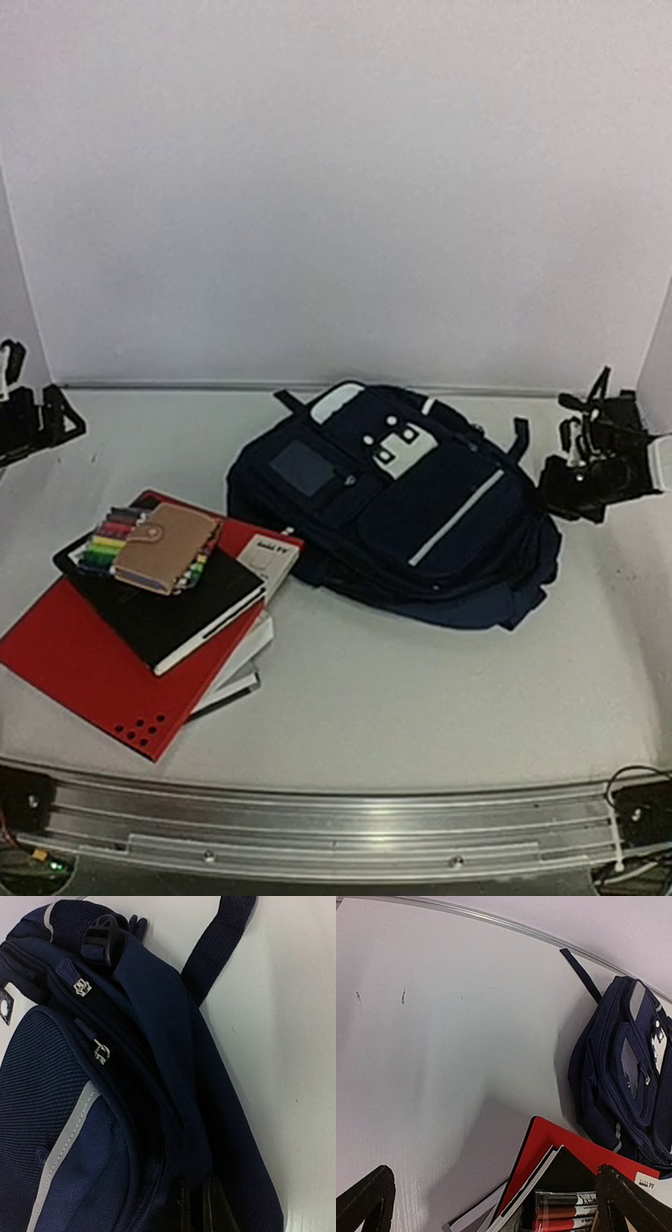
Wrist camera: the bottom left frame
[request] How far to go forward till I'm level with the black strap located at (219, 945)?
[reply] 3.6 in.
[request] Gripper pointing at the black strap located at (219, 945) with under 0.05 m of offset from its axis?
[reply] No.
